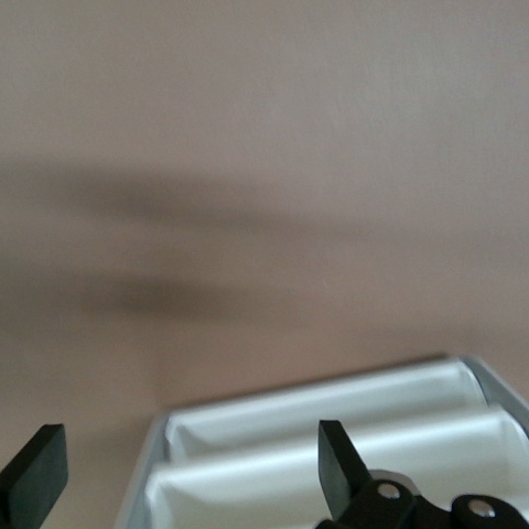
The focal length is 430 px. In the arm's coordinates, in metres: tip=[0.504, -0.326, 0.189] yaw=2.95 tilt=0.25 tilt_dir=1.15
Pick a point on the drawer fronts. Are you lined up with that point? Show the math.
Drawer fronts: at (428, 450)
Going straight down, the gripper lands at: (222, 268)
Error right in the image ≈ 0.142 m
Error up in the image ≈ -0.100 m
Image right, in the arm's axes = (cos(yaw), sin(yaw)) = (cos(2.95), sin(2.95)) = (-0.982, 0.190)
Image up, in the arm's axes = (-sin(yaw), cos(yaw)) = (-0.190, -0.982)
Move = error right × image right + error up × image up = 0.142 × (-0.982, 0.190) + (-0.100) × (-0.190, -0.982) = (-0.120, 0.125) m
Goal = tip + move = (0.504, -0.326) + (-0.120, 0.125) = (0.384, -0.201) m
Distance to move = √((-0.120)² + 0.125²) = 0.173 m
Lined up (within 0.02 m)? 0.173 ≥ 0.02, so no
